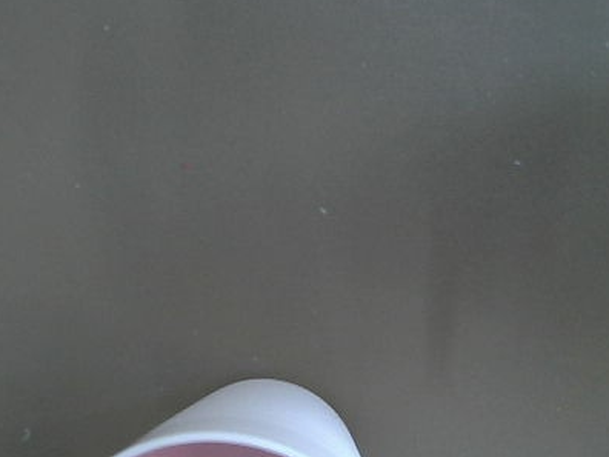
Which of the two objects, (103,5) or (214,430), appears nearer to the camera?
(214,430)

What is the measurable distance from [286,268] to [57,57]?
9.7cm

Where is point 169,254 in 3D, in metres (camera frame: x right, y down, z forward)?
(-0.042, 0.008, 0.220)

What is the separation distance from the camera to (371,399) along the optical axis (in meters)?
0.22

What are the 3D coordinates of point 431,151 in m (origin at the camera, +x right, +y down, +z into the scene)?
(0.038, -0.023, 0.214)

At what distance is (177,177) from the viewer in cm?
21.9

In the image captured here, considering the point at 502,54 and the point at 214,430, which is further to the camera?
the point at 502,54

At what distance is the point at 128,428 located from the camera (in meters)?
0.22

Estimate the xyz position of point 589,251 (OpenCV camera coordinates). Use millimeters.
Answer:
(84, 7, 212)

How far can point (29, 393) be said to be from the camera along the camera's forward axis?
0.23 meters

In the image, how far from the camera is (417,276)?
215mm

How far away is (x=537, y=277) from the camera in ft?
0.70

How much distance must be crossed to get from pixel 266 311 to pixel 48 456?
85 millimetres

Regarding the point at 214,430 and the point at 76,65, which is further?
the point at 76,65

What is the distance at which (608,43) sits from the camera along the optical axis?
0.21 m

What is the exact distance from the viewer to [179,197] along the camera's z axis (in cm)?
21.9

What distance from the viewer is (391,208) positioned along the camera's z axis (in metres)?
0.21

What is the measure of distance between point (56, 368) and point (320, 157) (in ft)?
0.35

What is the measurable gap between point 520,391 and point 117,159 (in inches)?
5.58

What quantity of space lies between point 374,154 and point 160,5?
3.14 inches
